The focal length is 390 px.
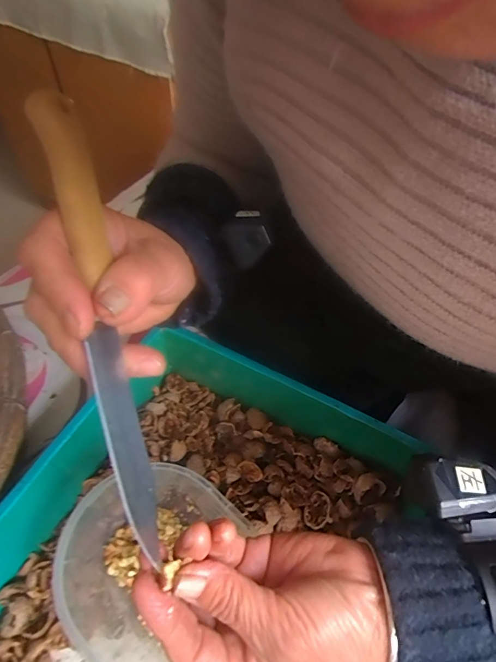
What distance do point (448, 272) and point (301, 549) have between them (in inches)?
6.36

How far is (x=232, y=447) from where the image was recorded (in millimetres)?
390

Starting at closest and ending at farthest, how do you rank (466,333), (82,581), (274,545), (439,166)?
1. (439,166)
2. (466,333)
3. (274,545)
4. (82,581)

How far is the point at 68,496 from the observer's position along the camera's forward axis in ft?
1.128

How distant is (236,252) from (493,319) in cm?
15.5

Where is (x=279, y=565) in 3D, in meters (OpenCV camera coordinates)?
(0.017, 0.126, 0.209)

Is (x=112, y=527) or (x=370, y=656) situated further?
(x=112, y=527)

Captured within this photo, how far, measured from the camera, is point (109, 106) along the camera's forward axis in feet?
4.097

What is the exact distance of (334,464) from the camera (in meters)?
0.362

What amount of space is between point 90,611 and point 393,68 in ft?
1.365

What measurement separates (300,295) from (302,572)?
24.6 centimetres

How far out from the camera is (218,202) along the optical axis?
298 millimetres

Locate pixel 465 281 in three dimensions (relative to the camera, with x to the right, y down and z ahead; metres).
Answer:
(0.097, -0.022, 0.173)

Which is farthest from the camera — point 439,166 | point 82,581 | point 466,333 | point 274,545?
point 82,581

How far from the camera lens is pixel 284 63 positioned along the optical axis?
0.644 feet

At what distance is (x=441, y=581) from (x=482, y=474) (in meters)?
0.064

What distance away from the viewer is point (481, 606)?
0.603ft

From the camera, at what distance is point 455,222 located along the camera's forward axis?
0.541 feet

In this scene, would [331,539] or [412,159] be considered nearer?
[412,159]

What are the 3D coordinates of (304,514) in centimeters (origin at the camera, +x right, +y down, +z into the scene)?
(5.2, 16.9, 35.8)

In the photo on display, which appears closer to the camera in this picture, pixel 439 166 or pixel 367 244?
pixel 439 166

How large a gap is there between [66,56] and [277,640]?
1.378m

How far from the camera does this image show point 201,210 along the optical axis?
283 millimetres
